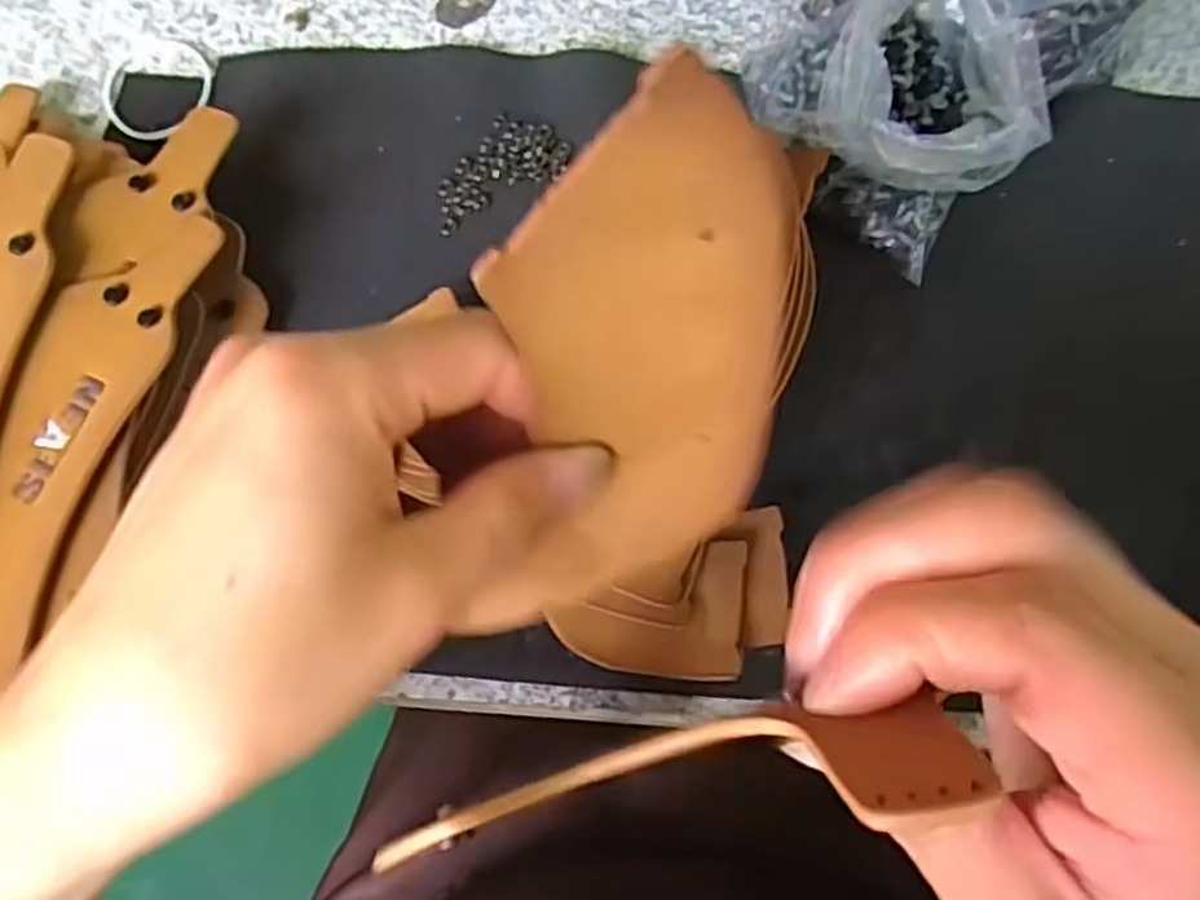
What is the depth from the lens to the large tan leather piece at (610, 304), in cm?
17.2
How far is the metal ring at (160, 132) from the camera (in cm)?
34.4
